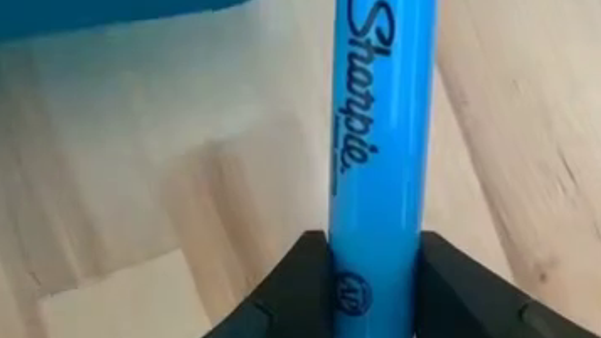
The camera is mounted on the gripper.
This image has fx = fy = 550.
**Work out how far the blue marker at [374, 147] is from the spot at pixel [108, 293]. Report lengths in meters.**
0.102 meters

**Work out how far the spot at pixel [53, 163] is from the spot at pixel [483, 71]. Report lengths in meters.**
0.134 meters

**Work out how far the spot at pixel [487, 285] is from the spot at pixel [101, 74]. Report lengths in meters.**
0.123 meters

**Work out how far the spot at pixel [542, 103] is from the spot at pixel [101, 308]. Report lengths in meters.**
0.150 meters

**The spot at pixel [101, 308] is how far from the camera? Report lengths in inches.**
Close to 6.1 inches.

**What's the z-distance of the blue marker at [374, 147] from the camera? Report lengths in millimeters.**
It's 87 millimeters away.

